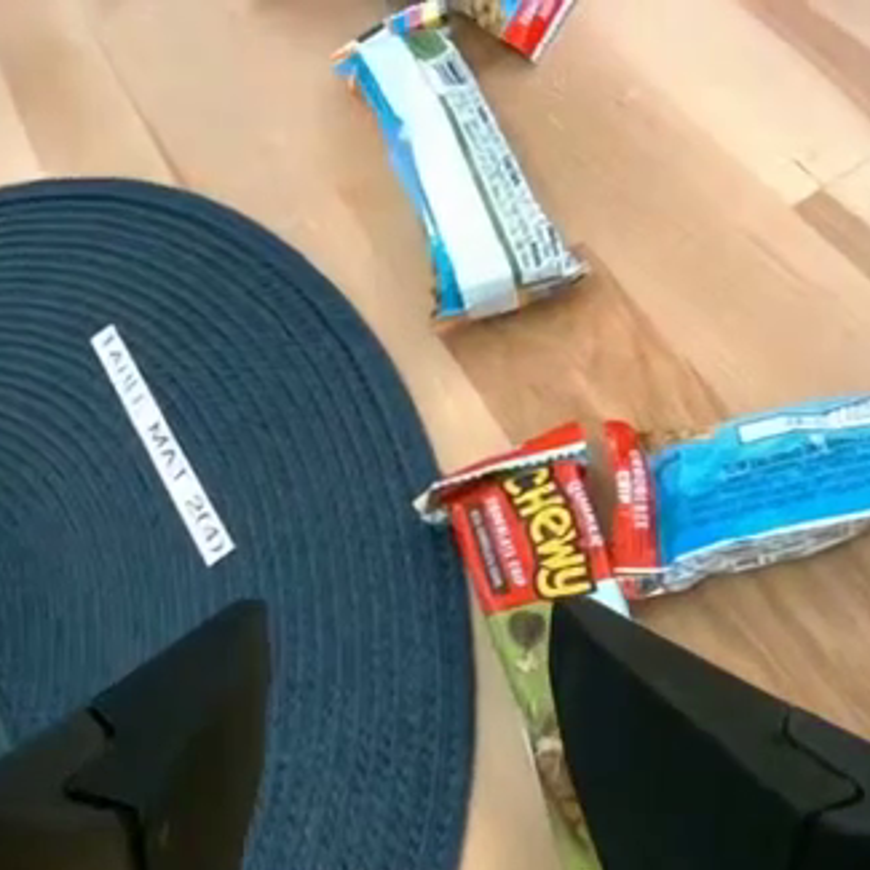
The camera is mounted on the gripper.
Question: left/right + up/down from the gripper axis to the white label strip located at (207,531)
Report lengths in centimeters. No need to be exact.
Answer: left: 5, down: 4

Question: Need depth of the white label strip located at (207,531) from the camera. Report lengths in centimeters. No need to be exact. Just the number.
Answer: 24

